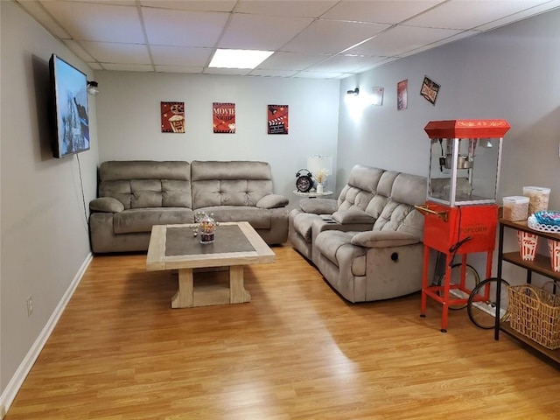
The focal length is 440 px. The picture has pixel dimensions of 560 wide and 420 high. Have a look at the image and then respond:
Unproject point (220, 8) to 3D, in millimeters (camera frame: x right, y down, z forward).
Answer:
(-386, -1300, 2840)

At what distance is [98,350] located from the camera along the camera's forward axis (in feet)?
9.75

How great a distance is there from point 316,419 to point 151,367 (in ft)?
3.63

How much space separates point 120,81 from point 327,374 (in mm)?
4747

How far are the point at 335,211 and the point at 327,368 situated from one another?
2.88 meters

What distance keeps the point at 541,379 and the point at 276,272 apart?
2.59 m

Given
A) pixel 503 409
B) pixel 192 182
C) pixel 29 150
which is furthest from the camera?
pixel 192 182

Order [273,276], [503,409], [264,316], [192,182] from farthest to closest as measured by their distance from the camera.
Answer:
[192,182] → [273,276] → [264,316] → [503,409]

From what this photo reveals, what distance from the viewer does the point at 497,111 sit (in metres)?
3.44

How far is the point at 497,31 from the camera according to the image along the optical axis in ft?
11.1

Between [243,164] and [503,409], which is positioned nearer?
[503,409]

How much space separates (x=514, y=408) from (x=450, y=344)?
0.73m

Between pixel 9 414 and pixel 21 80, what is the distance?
1980mm

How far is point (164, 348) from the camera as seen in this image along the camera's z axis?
3.01 m

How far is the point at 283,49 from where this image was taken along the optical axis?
4.18m

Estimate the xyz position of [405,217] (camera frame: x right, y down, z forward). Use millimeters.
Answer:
(1189, 70, 4172)

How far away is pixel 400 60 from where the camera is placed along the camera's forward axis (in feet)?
15.5

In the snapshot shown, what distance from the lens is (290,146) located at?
6492 millimetres

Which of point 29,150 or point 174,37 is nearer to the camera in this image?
point 29,150

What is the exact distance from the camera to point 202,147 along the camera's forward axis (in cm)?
619

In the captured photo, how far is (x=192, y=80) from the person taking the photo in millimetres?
5988

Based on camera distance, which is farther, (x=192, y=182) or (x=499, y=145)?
(x=192, y=182)

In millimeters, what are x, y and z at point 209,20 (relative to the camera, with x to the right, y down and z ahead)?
(-503, -1353, 3146)
